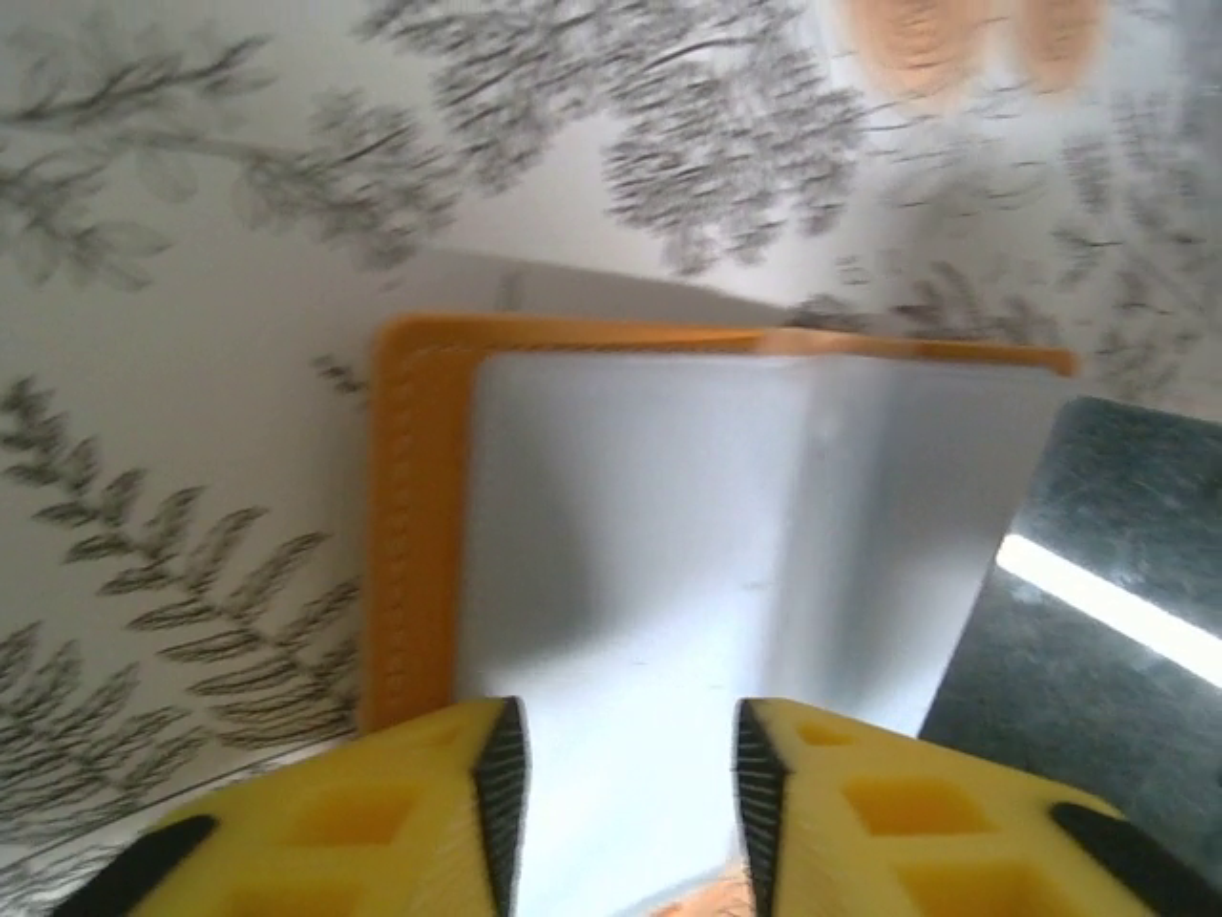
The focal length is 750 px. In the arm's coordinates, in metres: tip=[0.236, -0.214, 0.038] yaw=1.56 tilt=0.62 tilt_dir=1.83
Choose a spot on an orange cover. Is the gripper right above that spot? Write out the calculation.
Orange cover: pixel (430, 354)
Going straight down, the gripper lands at: (576, 682)
Offset right in the picture ≈ -0.014 m
Offset up in the picture ≈ 0.047 m
Picture right, in the arm's axes = (cos(yaw), sin(yaw)) = (cos(1.56), sin(1.56)) = (0.011, 1.000)
Picture up, in the arm's axes = (-sin(yaw), cos(yaw)) = (-1.000, 0.011)
Move = offset right · picture right + offset up · picture up = -0.014 · (0.011, 1.000) + 0.047 · (-1.000, 0.011) = (-0.047, -0.013) m
Goal = tip + move = (0.236, -0.214) + (-0.047, -0.013) = (0.189, -0.227) m
Distance to move = √((-0.047)² + (-0.013)²) = 0.049 m
Lined up (within 0.02 m)? 0.049 ≥ 0.02, so no
